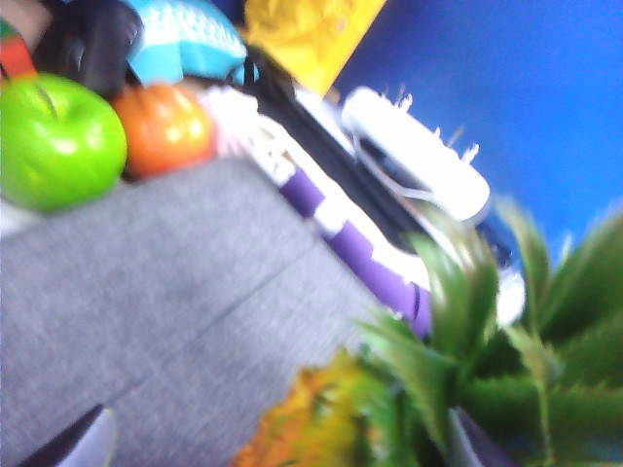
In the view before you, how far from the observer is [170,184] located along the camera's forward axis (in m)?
0.28

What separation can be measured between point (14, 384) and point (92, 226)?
0.09 m

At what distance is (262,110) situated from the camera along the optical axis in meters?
0.41

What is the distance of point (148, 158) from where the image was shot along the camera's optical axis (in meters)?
0.31

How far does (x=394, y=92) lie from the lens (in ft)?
2.10

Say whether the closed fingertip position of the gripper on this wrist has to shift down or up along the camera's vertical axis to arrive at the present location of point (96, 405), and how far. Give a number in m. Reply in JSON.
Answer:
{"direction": "down", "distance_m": 0.036}

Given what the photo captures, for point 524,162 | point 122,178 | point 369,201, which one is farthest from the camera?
point 524,162

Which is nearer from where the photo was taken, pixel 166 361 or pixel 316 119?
pixel 166 361

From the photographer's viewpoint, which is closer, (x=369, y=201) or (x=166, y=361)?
(x=166, y=361)

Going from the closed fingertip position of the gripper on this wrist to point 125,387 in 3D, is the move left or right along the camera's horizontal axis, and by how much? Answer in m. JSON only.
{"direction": "left", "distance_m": 0.079}

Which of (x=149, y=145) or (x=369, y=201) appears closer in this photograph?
(x=149, y=145)

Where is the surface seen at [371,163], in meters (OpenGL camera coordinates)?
(0.052, 0.072, -0.447)

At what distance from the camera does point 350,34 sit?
1.693ft

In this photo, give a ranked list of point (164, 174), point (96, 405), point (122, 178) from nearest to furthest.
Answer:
point (96, 405) < point (164, 174) < point (122, 178)

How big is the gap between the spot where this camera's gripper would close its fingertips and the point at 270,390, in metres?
0.15

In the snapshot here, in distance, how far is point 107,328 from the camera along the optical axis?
0.21 metres

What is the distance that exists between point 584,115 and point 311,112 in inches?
13.17

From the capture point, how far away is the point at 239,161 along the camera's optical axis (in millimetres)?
332

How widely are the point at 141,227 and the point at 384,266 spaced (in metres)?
0.18

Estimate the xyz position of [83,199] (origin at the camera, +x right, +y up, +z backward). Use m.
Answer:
(-0.144, 0.021, -0.271)

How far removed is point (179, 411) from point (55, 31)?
27.9 centimetres

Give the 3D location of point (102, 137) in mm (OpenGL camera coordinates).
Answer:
(-131, 59, -268)

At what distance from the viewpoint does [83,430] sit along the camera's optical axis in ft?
0.27

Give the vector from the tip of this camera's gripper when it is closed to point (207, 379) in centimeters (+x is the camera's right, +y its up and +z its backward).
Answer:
(-4.8, -3.6, -13.0)

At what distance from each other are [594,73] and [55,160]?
55.5 centimetres

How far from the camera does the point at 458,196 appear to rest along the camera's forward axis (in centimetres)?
41.4

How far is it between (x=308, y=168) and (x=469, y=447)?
0.940ft
